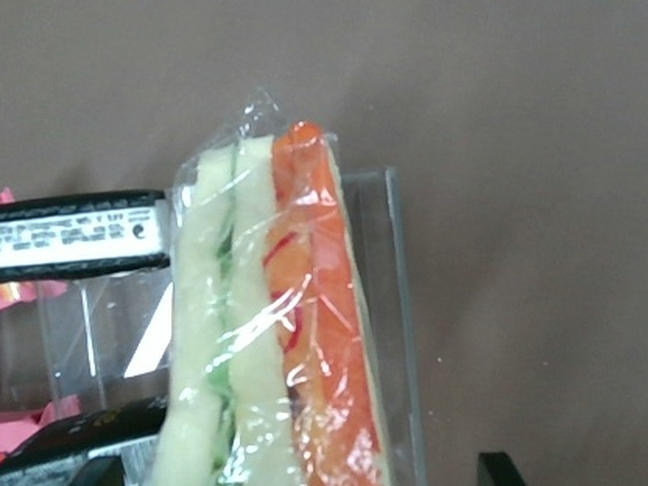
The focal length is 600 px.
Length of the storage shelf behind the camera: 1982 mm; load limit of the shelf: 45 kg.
I want to know how far the point at column 362, row 169 is from the point at column 281, row 31. Use inches. Digits only.

3.6

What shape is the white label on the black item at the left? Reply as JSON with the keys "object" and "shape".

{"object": "white label", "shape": "rectangular"}

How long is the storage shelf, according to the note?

1982 mm

Less than 30 inches between the lens and the point at column 362, row 169?

Yes

I need the actual distance from the point at column 483, row 28 to the sandwich seen at column 292, row 394, not the on-screen one. Use inches. Digits only.

11.2

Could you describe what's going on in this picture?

A sandwich in clear plastic wrap, with green and orange-red fillings between pale bread, sits by a clear plastic container on a plain brownish-grey surface. To the left are black-wrapped items, one with a white printed label, and some bits of pink. Dark tips poke in at the bottom edge, probably the gripper's fingers.

Give me the depth of the sandwich seen at column 292, row 394. Use inches. Digits only.

5.4

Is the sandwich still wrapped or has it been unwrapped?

It is still wrapped in clear plastic.

